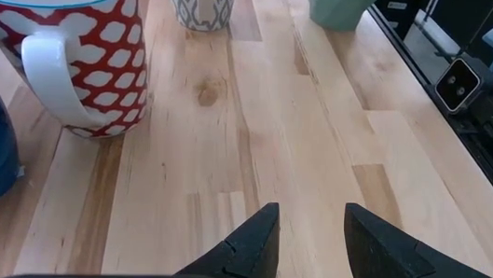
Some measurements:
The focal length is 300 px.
Looking at the red-and-white patterned mug @ (x=68, y=37), you'd find the gripper off to the right in this shot.
Direction to move the gripper sideways, away from the round blue ceramic mug @ (x=4, y=162): right.
Centring the white handle horizontally in the photo means moving it to the right.
In this shot, the vertical image direction of the white handle with respect to the round blue ceramic mug @ (x=4, y=162) is up.
